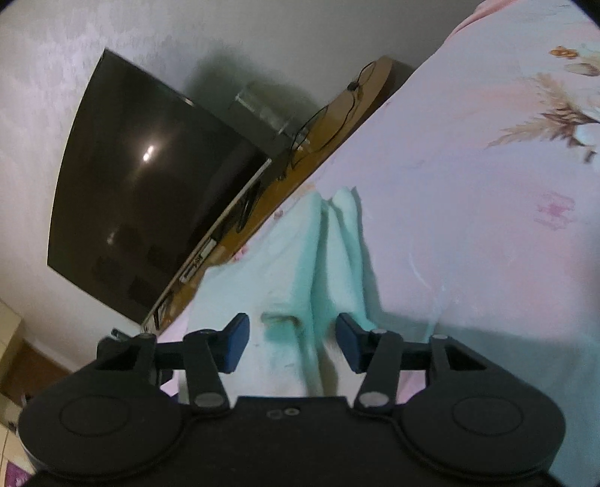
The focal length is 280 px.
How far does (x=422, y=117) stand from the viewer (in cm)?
24.0

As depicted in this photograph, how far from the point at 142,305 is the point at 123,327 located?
86.7 centimetres

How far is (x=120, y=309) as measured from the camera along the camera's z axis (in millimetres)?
1321

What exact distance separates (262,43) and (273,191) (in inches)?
22.26

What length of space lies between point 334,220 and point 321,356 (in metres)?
0.124

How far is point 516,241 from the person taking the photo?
11.3 cm

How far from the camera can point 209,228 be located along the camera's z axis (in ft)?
3.289

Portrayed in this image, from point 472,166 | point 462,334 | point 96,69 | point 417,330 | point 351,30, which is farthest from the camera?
point 351,30

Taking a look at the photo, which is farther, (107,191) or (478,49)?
(107,191)

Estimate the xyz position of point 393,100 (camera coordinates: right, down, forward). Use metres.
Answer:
(0.132, -0.209, 0.319)

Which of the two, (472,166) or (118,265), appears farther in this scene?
(118,265)

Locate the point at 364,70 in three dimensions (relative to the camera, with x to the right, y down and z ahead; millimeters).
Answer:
(251, -679, 837)

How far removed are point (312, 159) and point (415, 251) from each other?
0.620 m

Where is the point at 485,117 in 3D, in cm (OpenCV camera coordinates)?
(15.3, -11.1, 16.6)

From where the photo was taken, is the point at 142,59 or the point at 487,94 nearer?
the point at 487,94

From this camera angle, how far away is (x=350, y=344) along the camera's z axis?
0.108m

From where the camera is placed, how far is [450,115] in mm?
204

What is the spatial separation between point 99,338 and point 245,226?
85.07 inches

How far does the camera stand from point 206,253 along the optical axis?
1088 mm

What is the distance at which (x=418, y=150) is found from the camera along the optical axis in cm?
22.1

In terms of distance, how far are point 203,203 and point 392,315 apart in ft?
2.927

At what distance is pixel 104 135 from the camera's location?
729 millimetres

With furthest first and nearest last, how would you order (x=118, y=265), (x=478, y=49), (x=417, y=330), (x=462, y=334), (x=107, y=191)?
(x=118, y=265) > (x=107, y=191) > (x=478, y=49) > (x=417, y=330) > (x=462, y=334)
